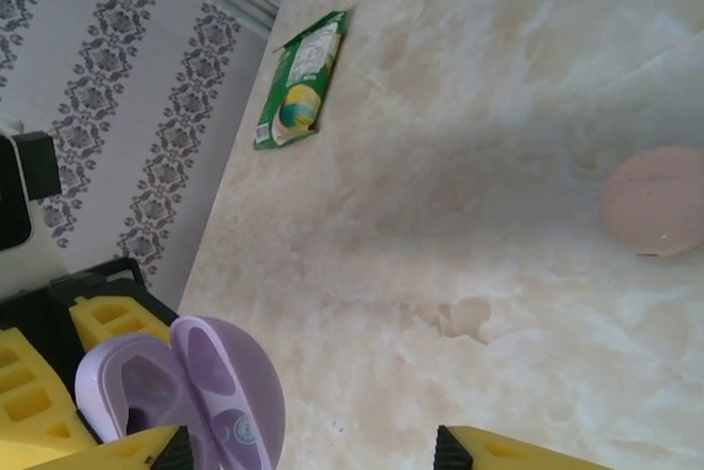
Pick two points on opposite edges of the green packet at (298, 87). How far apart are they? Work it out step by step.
Actual size ≈ 14.9 cm
Edges: (282, 145), (317, 22)
Apparent size = √((317 − 282)² + (145 − 22)²) = 128 px
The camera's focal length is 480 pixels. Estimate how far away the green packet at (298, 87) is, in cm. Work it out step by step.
Depth = focal length × actual size / apparent size = 480 × 14.9 / 128 = 55.9 cm
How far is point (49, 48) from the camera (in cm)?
65.3
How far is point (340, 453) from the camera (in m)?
0.346
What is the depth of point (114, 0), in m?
0.689
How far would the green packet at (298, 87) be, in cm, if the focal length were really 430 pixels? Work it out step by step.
Depth = focal length × actual size / apparent size = 430 × 14.9 / 128 = 50.1 cm
